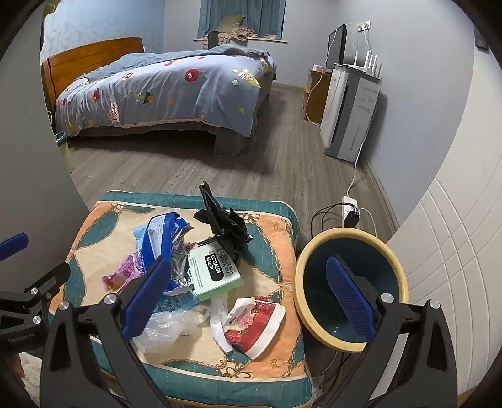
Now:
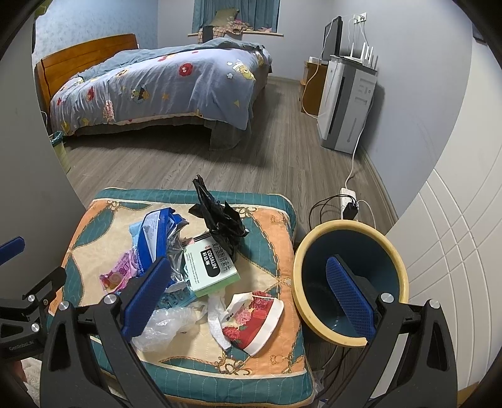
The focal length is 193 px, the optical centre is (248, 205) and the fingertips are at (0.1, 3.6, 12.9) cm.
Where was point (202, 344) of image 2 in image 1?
[204, 347]
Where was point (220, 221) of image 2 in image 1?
[225, 226]
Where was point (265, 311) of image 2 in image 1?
[267, 316]
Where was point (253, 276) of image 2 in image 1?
[256, 281]
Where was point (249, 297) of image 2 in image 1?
[252, 301]
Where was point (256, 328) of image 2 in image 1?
[257, 332]
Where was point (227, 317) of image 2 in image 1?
[230, 320]
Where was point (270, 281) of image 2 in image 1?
[272, 287]
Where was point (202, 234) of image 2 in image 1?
[206, 239]
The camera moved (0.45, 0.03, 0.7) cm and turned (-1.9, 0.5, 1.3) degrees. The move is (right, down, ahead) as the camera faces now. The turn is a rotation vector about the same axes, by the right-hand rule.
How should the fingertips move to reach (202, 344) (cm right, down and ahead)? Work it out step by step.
In image 1: (204, 347)
Lens distortion: too large to triangulate
Estimated depth ~ 22.9 cm
Right of the camera ~ -6.9 cm
Down from the camera ~ 21.0 cm
Offset = (right, down, depth) - fingertips = (-6.9, 21.0, 22.9) - (0.1, 3.6, 12.9) = (-7.0, 17.4, 10.0) cm
If I closed now, would that point be between the fingertips? no
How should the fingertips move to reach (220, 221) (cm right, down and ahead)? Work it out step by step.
In image 1: (225, 226)
Lens distortion: small
With the camera's turn undone = (225, 226) rotated by (1.9, -0.5, -1.3) degrees = (224, 220)
Disparity in x = 224 - 220 = 4 px, too small to triangulate
Estimated depth ~ 25.3 cm
Right of the camera = (x - centre x) * depth / focal length = (220 - 248) * 25.3 / 193 = -3.7 cm
Down from the camera = (y - centre y) * depth / focal length = (221 - 205) * 25.3 / 193 = 2.1 cm
Offset = (right, down, depth) - fingertips = (-3.7, 2.1, 25.3) - (0.1, 3.6, 12.9) = (-3.8, -1.5, 12.4) cm
If I closed now, would that point be between the fingertips? no
